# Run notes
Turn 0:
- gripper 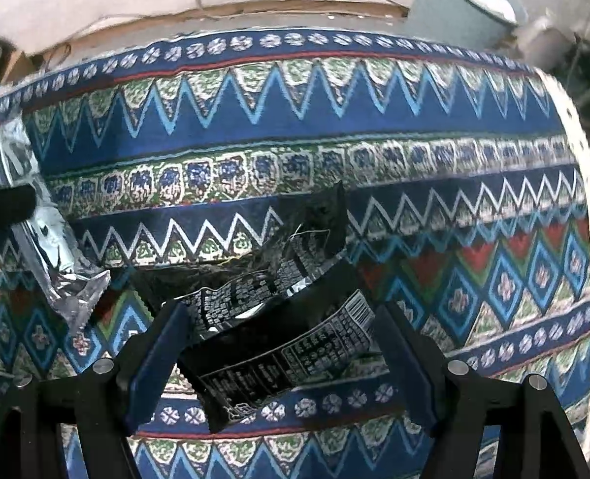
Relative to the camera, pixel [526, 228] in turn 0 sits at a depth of 15.5 centimeters.
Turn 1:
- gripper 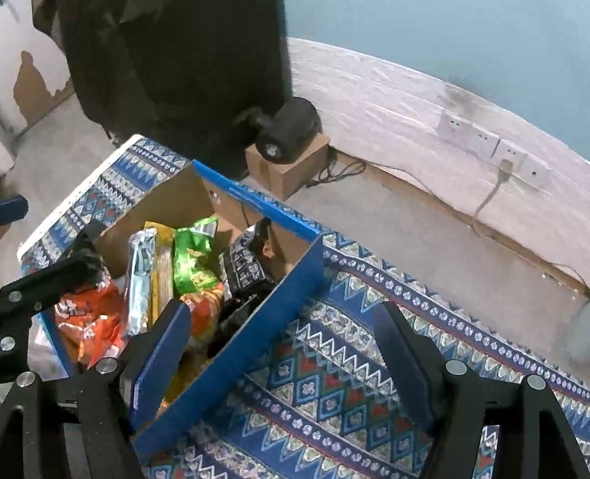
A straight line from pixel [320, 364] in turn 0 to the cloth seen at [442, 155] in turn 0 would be 13.4 centimeters long.
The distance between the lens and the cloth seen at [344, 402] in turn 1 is 31.5 centimeters.
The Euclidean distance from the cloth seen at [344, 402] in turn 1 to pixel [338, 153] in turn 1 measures 88.3 centimeters.
